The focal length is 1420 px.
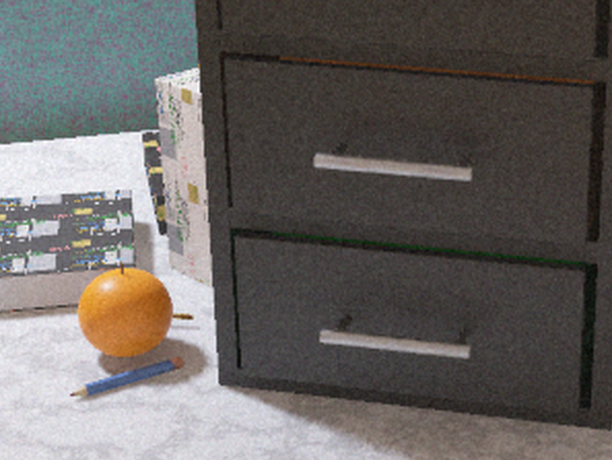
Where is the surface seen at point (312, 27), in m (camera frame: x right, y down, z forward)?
(0.004, -0.142, 1.007)

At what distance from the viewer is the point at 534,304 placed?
103.3 cm

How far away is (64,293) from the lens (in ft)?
4.279

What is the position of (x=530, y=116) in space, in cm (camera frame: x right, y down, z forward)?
(15.5, -7.9, 97.9)

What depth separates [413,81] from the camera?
3.272ft

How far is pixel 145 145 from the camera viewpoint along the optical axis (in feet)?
5.155

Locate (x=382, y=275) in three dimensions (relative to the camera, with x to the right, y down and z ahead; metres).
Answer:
(0.057, 0.034, 1.065)

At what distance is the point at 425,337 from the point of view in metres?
1.073

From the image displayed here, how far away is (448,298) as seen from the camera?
1054 millimetres

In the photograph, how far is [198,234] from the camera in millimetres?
1321

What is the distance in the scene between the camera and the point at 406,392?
1.097 meters

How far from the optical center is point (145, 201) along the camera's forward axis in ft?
5.032
